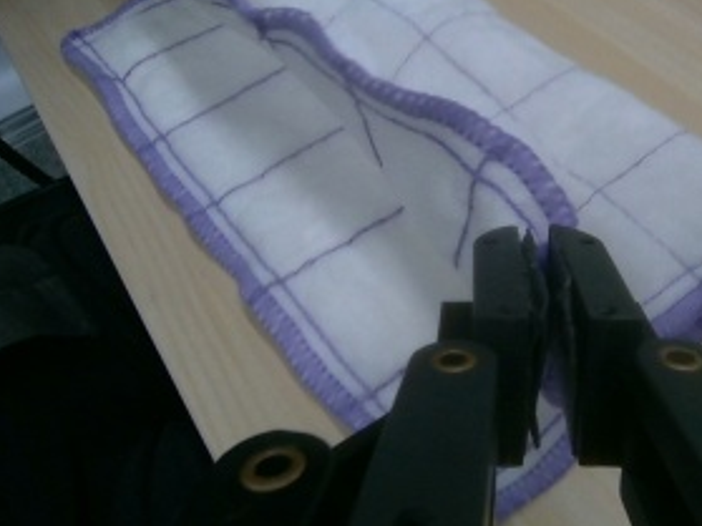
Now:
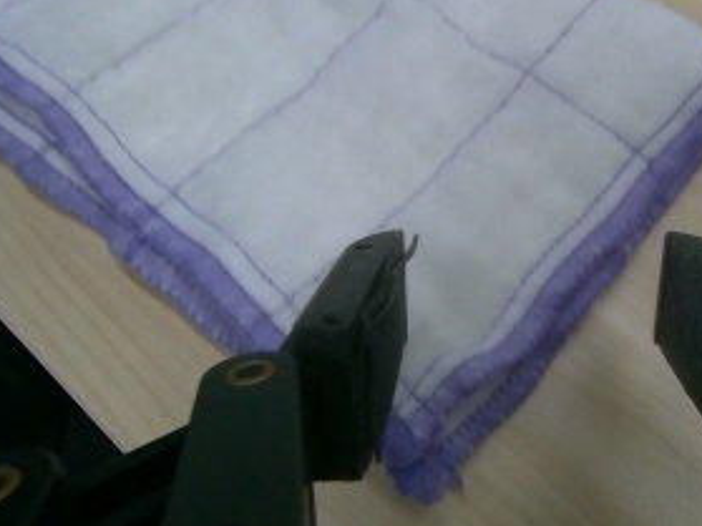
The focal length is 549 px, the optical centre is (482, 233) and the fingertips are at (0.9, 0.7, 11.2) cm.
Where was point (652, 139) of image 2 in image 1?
out of view
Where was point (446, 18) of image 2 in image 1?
[538, 140]
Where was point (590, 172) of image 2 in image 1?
[643, 277]
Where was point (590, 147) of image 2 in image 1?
[646, 257]
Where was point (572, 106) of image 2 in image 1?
[634, 223]
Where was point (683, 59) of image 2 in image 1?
out of view
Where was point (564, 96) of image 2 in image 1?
[628, 214]
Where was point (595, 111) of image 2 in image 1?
[654, 230]
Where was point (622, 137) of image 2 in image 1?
[677, 255]
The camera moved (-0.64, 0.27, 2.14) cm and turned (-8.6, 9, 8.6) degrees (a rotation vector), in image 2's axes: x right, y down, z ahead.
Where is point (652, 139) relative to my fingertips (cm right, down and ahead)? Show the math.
Same point in image 1: out of view, so can't triangulate
Estimated depth ≈ 13.7 cm
Right of the camera = (x - centre x) * depth / focal length = (652 - 482) * 13.7 / 549 = 4.2 cm
Down from the camera = (y - centre y) * depth / focal length = (139 - 233) * 13.7 / 549 = -2.3 cm
Offset = (right, down, depth) - fingertips = (4.2, -2.3, 13.7) - (0.9, 0.7, 11.2) = (3.3, -3.0, 2.5) cm
Would the fingertips close on that exact spot? no
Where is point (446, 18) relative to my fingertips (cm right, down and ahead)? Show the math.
Same point in image 1: (538, 140)
Lens distortion: small
With the camera's turn undone = (538, 140) rotated by (8.6, -9, -8.6) degrees = (431, 52)
Parallax in y = 52 - 18 = 34 px
Pixels from centre = 52 - 233 = -181 px
Depth = (focal length * move down - pixels from centre * move ahead) / parallax = (549 * 0.27 - (-181) * 2.14) / 34 = (148.23 - (-387.34)) / 34 = 535.57 / 34 = 15.8 cm
Right of the camera = (x - centre x) * depth / focal length = (446 - 482) * 15.8 / 549 = -1.0 cm
Down from the camera = (y - centre y) * depth / focal length = (18 - 233) * 15.8 / 549 = -6.2 cm
Offset = (right, down, depth) - fingertips = (-1.0, -6.2, 15.8) - (0.9, 0.7, 11.2) = (-1.9, -6.9, 4.6) cm
Would the fingertips close on that exact spot? no
